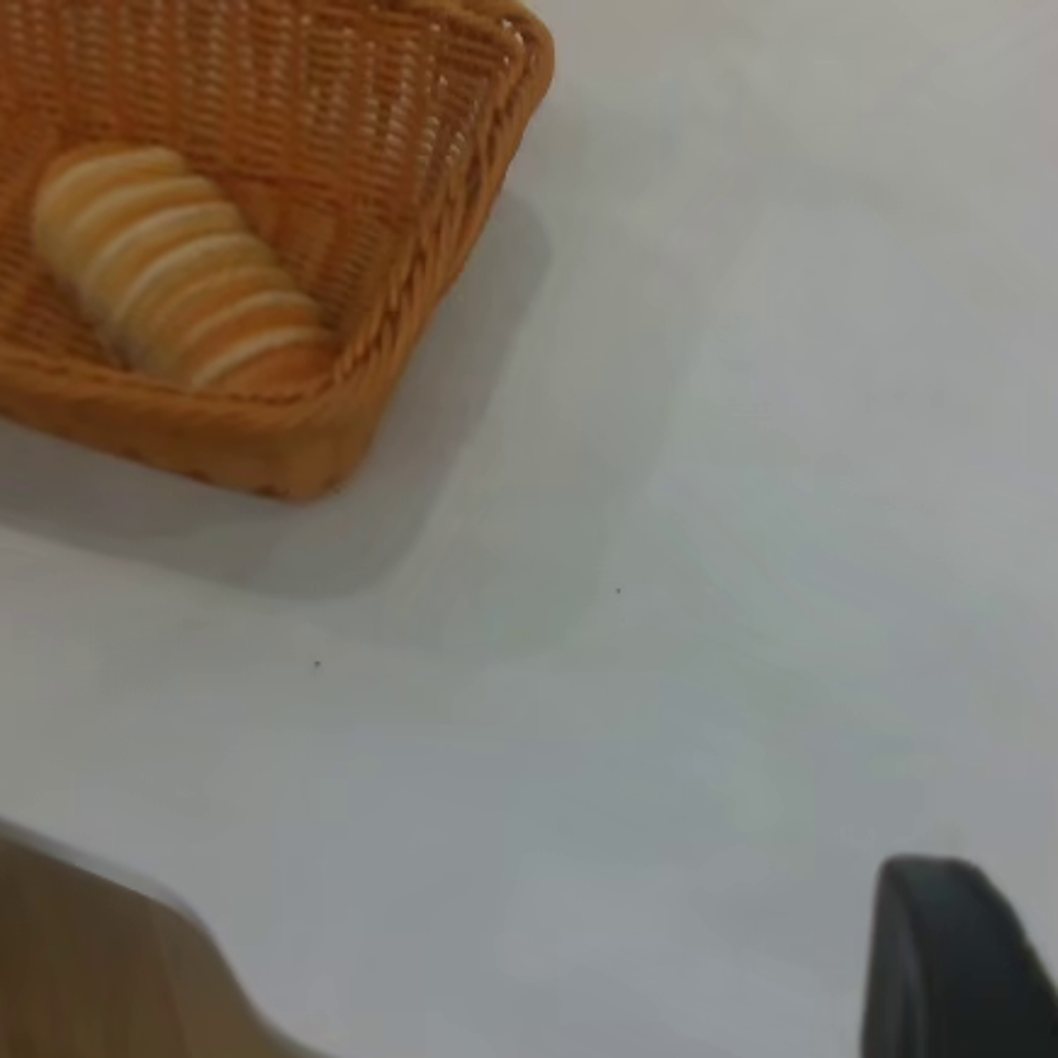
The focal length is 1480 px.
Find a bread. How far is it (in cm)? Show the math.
Location: (149, 244)
Edges: (106, 342), (242, 224)
Size in pixels = sqrt((242 - 106)^2 + (342 - 224)^2) = 180 px
Real size ≈ 6.1 cm
Depth = focal length * real size / size in pixels = 1480 * 6.1 / 180 = 50.2 cm
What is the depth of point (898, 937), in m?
0.12
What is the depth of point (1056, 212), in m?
0.59
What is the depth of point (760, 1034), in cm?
42.0
